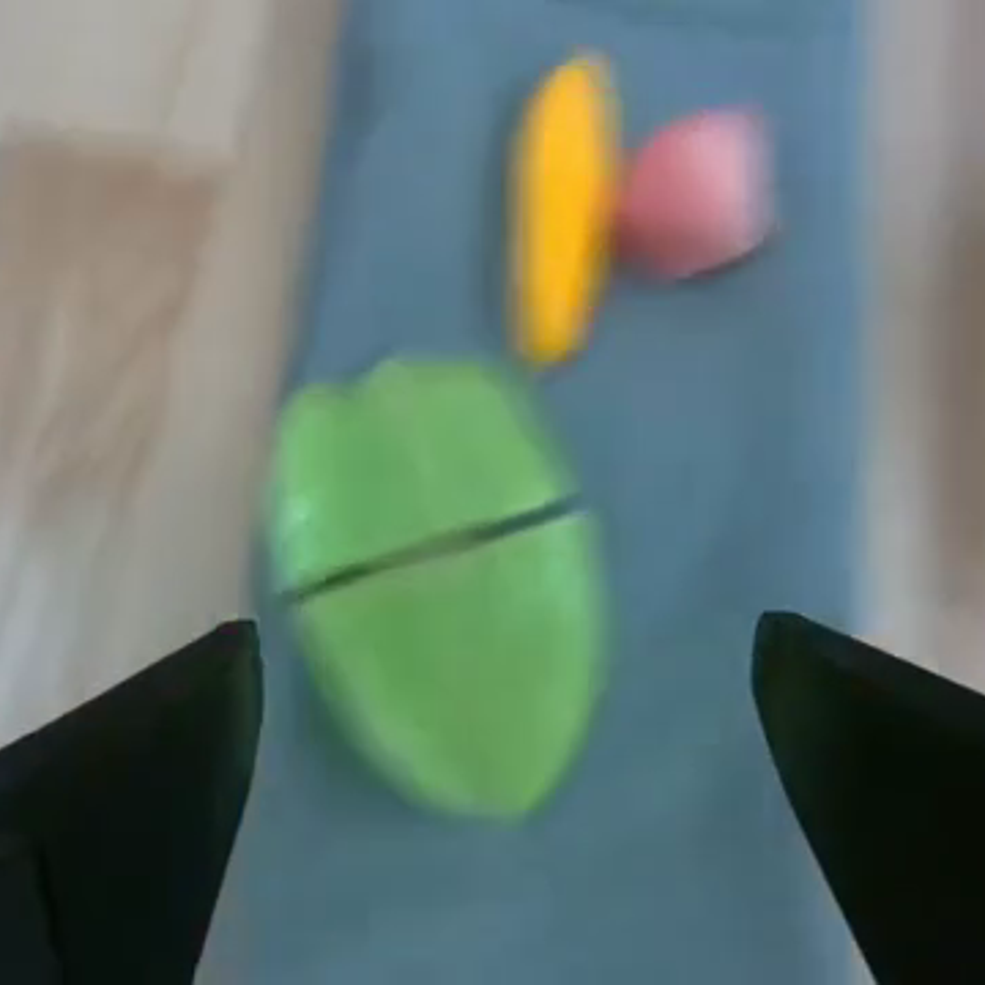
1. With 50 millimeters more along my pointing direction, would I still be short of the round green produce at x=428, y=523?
no
